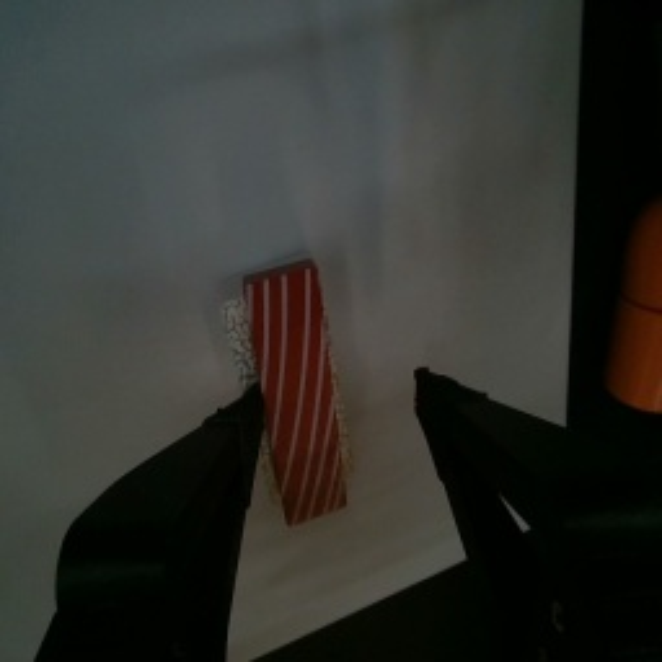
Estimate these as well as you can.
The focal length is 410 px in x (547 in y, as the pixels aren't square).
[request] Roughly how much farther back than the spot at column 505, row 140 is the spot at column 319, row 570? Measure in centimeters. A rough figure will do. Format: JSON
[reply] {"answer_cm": 5}
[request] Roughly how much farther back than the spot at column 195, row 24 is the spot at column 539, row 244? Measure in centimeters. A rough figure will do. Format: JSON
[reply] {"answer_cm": 4}
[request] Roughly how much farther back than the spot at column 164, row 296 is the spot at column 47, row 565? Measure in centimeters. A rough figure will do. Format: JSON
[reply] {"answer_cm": 3}
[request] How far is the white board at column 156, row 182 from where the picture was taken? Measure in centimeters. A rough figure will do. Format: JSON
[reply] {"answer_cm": 13}
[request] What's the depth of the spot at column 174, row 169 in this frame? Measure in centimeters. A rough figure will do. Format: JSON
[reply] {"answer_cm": 13}
